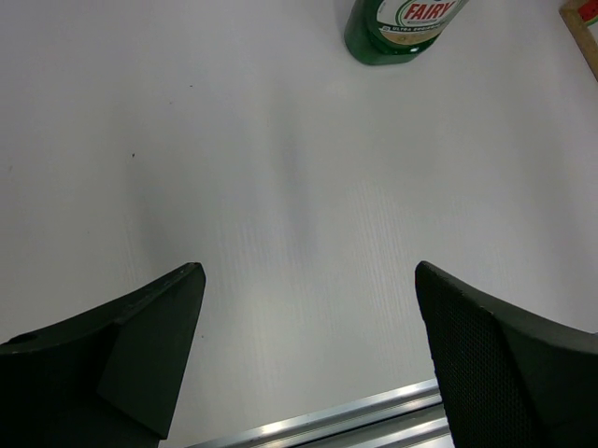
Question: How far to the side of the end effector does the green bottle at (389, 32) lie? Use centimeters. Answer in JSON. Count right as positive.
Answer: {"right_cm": 6.7}

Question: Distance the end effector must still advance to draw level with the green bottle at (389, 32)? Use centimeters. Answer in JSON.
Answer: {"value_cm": 23.2}

